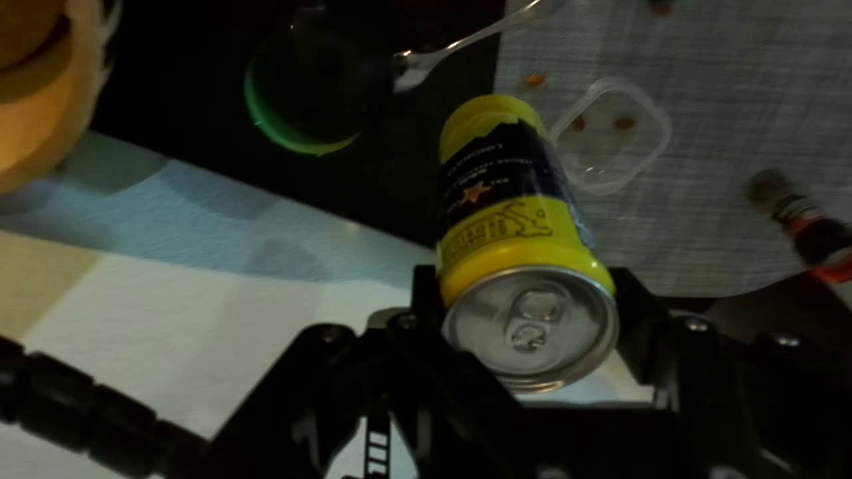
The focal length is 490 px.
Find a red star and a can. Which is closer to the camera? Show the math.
Red star: pixel (471, 191), depth ~ 15.9 cm
Can: pixel (528, 288), depth ~ 13.6 cm
Compare the depths: 13.6 < 15.9
Closer to the camera: can
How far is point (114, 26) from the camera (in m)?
0.258
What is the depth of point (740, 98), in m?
0.426
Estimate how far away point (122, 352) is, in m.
0.603
